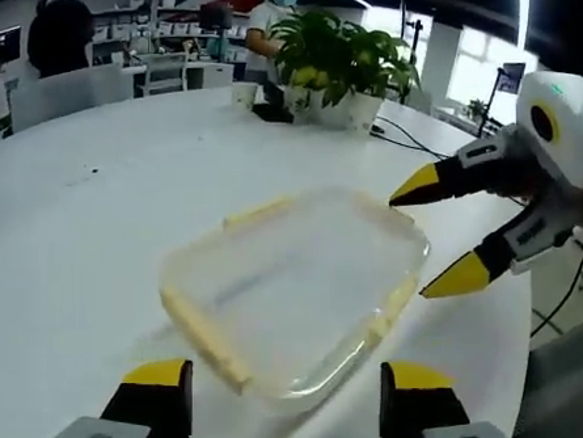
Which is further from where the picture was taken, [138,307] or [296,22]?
[296,22]

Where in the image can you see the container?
(295, 287)

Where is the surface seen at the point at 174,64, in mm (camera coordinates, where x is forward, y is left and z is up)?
(2494, 1251, 1697)

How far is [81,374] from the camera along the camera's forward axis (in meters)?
0.124

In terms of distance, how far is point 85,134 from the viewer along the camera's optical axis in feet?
1.590

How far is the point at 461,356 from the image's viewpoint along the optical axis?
18.6 cm

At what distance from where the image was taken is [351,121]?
2.168 ft

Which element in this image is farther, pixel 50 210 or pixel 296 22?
pixel 296 22

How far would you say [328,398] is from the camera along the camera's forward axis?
0.501ft

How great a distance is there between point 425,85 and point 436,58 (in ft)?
2.177

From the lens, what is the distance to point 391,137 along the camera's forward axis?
740 millimetres

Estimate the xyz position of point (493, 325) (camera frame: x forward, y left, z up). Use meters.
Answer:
(0.215, -0.211, -0.107)

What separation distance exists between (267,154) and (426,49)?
5.751 m

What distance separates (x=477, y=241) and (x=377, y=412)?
315mm

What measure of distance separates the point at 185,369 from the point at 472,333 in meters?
0.249

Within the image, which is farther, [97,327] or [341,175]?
[341,175]

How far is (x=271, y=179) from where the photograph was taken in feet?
1.282

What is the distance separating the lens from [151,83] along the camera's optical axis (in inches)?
94.43
